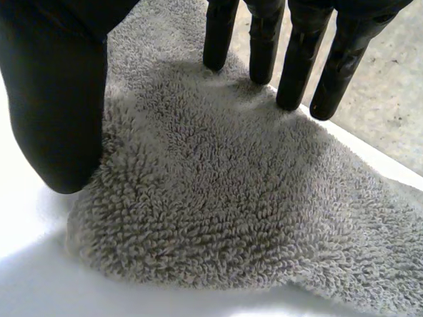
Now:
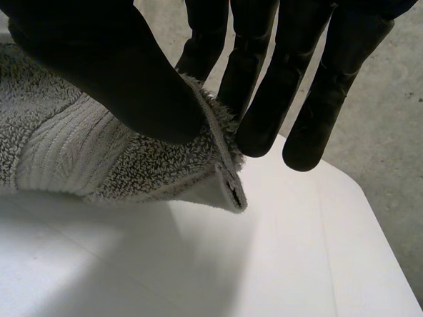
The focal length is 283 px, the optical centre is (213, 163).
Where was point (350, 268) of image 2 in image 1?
out of view
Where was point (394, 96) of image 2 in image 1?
out of view
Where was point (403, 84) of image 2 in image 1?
out of view
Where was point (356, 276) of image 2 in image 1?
out of view
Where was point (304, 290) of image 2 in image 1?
out of view
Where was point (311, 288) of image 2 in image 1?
out of view
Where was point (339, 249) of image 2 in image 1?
out of view
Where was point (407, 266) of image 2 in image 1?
out of view
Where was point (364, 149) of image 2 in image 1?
out of view
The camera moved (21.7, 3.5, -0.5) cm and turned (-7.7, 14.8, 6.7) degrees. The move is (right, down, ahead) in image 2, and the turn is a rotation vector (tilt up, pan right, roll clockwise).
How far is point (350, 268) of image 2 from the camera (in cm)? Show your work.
Same point in image 1: out of view, so can't triangulate
Estimated depth ≈ 31.3 cm
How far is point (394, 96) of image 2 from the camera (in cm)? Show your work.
Same point in image 1: out of view, so can't triangulate
Estimated depth ≈ 57.9 cm
